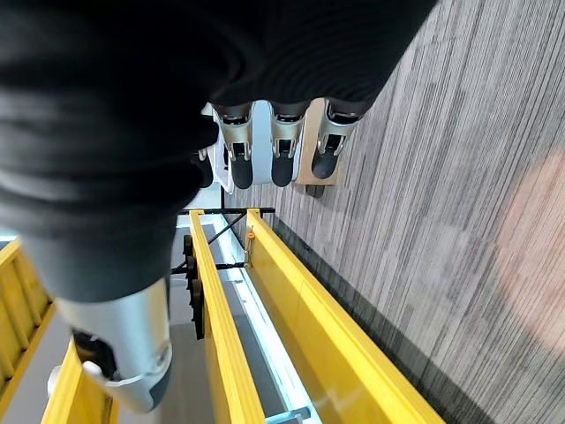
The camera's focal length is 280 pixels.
Prompt: Looking at this photo, what's the depth of point (393, 83)? In centimeters, please.
Response: 75.2

Prompt: Could you estimate how far point (321, 349) is from the camera? In centimeters, please.
Response: 84.5

Prompt: Where along the depth axis is point (453, 30), counting from the camera? In centimeters, please.
Response: 59.6

